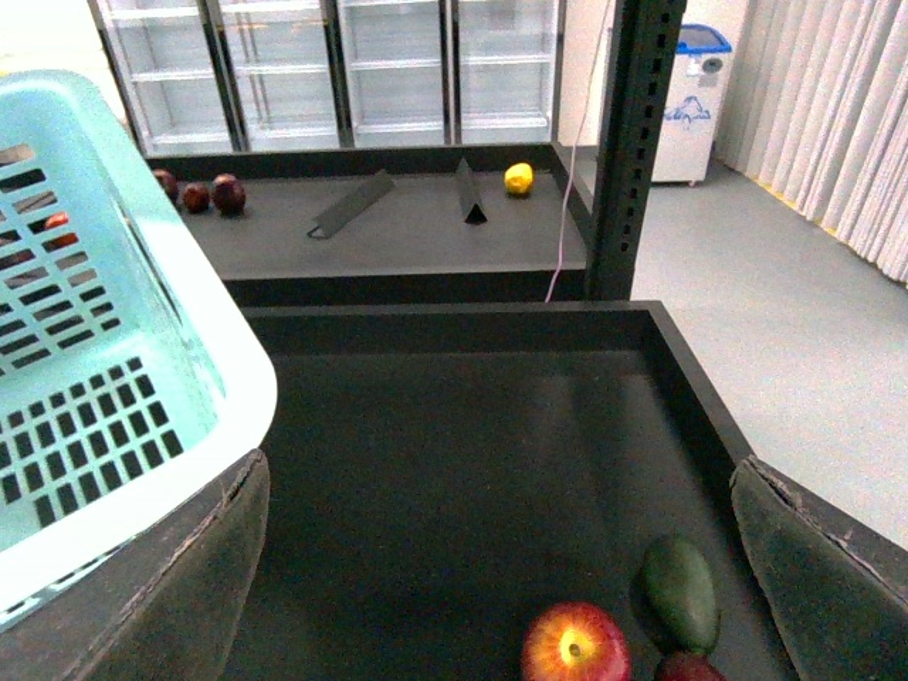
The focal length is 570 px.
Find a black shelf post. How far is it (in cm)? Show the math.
Position in the image: (632, 142)
Edges: (603, 143), (655, 153)
Span in pixels = √((655 − 603)² + (153 − 143)²) = 53 px
Physical span ≈ 6.5 cm
Depth = focal length × physical span / span in pixels = 570 × 6.5 / 53 = 69.9 cm
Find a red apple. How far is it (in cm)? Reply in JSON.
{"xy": [575, 646], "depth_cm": 40.1}
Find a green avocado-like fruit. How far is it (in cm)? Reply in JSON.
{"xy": [681, 593], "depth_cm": 45.6}
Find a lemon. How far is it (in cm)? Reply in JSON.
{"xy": [521, 176], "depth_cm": 133.0}
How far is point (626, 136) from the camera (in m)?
0.689
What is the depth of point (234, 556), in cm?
8.5
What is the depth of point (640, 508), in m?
0.585
